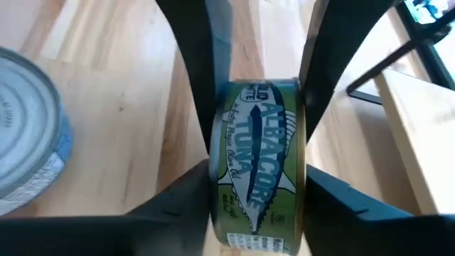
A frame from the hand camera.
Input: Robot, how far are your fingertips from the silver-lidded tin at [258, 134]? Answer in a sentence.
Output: The separation between the fingertips and the silver-lidded tin at [258, 134] measures 3.2 centimeters.
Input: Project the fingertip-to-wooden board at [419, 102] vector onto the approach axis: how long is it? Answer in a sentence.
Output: Measured along the approach axis, the fingertips are short of the wooden board at [419, 102] by 13.7 centimeters.
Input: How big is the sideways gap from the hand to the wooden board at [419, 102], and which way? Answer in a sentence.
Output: The lateral move that lines the hand up with the wooden board at [419, 102] is 18.4 centimeters to the right.
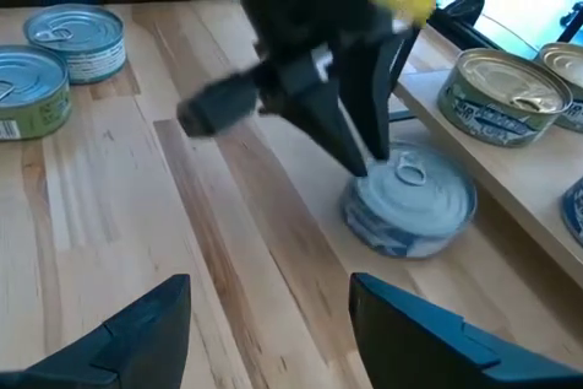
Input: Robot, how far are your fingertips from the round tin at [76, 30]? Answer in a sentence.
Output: The separation between the fingertips and the round tin at [76, 30] measures 34.9 centimeters.
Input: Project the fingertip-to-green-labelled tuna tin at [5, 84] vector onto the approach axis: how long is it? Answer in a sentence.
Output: Measured along the approach axis, the fingertips are short of the green-labelled tuna tin at [5, 84] by 21.7 centimeters.
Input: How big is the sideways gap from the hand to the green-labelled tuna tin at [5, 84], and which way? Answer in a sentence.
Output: The lateral move that lines the hand up with the green-labelled tuna tin at [5, 84] is 18.5 centimeters to the left.
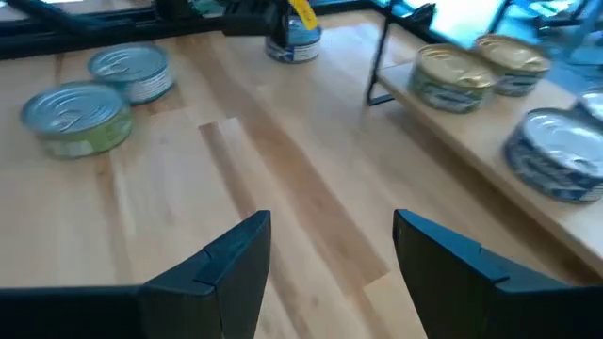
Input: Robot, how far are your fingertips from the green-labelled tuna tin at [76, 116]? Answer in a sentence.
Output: The separation between the fingertips and the green-labelled tuna tin at [76, 116] measures 29.5 centimeters.
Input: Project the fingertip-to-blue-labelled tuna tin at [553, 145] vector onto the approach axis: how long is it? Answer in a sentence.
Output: Measured along the approach axis, the fingertips are short of the blue-labelled tuna tin at [553, 145] by 13.7 centimeters.
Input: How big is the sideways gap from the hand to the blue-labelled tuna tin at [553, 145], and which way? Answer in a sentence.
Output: The lateral move that lines the hand up with the blue-labelled tuna tin at [553, 145] is 18.3 centimeters to the right.
